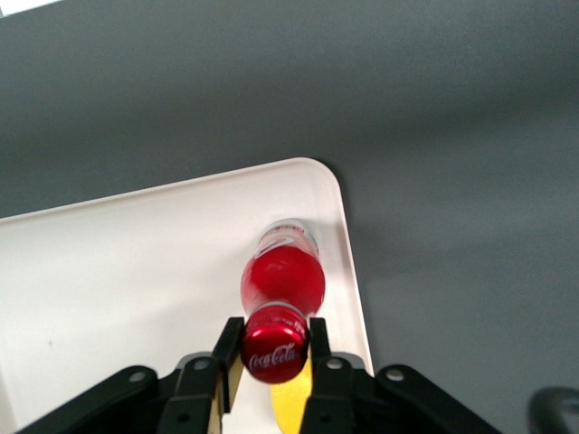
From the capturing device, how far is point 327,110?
11.96 inches

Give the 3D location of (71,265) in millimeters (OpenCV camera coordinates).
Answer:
(-209, 45, 326)

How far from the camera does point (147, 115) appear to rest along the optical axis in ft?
1.02

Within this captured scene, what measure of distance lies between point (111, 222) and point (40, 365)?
0.16m

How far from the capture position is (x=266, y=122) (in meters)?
0.31

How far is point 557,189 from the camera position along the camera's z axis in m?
0.30

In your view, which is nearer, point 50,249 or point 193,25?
point 193,25

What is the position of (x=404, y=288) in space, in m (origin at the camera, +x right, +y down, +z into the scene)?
(0.100, 0.065, 0.314)

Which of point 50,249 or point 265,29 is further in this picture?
point 50,249

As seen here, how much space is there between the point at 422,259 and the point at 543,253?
0.347 ft

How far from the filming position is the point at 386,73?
11.77 inches

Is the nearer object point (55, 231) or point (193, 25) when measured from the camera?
point (193, 25)

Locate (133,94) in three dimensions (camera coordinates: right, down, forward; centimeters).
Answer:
(-14.3, -11.0, 30.9)

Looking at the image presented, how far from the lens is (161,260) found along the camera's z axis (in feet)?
1.06

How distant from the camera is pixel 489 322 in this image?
31.4 centimetres

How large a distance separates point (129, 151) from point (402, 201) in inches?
9.77

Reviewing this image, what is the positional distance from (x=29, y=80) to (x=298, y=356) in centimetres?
34.9

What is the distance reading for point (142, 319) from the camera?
32.8 centimetres

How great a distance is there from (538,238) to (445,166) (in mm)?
105

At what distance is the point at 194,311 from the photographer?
325 mm

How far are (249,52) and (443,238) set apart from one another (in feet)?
0.78
